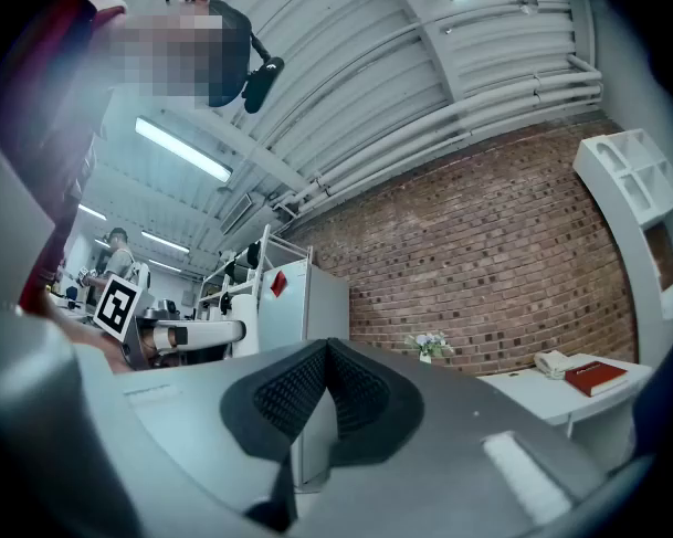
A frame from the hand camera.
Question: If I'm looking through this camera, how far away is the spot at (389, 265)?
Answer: Estimated at 137.4cm.

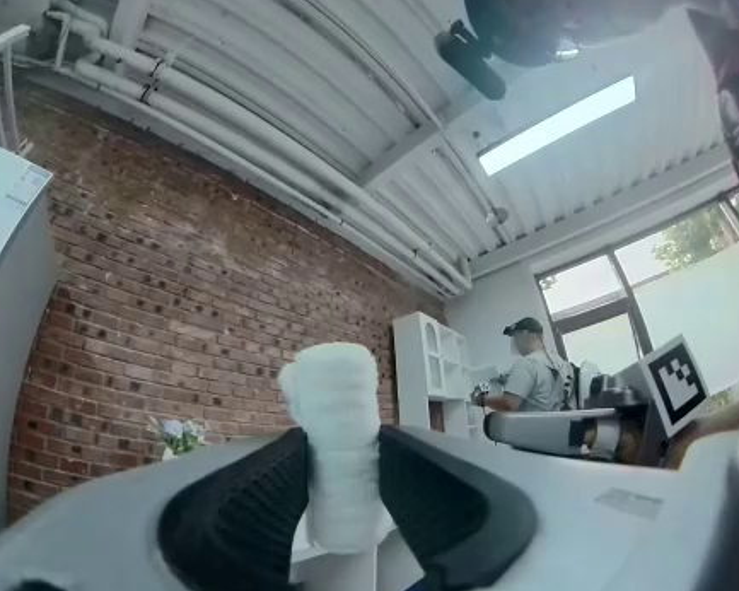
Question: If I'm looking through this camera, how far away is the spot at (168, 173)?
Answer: Estimated at 113.3cm.

